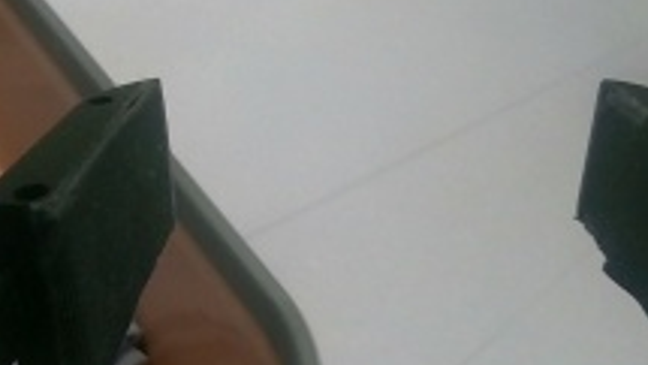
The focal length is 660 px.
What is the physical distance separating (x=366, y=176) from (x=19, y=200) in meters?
0.24

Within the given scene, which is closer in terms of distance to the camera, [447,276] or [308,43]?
[447,276]

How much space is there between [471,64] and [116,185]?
345 mm

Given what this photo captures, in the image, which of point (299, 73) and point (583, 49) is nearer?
point (299, 73)

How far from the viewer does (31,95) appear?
0.21 m

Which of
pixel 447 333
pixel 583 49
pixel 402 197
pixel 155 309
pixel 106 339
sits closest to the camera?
pixel 106 339

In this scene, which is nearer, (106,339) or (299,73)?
(106,339)

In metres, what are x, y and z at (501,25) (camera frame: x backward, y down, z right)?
(-0.450, -0.108, 0.123)

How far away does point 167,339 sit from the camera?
19.1cm

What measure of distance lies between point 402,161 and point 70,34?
0.18m

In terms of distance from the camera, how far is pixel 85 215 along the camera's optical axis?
0.268 ft

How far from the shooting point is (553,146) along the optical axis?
372mm

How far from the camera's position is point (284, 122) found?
0.32 m

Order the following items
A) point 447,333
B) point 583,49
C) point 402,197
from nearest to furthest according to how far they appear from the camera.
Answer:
1. point 447,333
2. point 402,197
3. point 583,49

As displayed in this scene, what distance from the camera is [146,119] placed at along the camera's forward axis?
0.10 metres

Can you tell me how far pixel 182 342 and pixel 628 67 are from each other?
1.305ft

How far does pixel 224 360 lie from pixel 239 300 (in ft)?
0.08

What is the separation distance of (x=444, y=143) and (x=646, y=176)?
0.25m

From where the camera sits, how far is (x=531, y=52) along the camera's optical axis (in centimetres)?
43.6

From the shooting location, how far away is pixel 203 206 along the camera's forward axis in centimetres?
15.8

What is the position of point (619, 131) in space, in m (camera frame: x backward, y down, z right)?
(-0.101, -0.008, 0.046)

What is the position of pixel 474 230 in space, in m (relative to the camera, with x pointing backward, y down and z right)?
(-0.307, 0.023, 0.071)

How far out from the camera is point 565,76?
427 mm
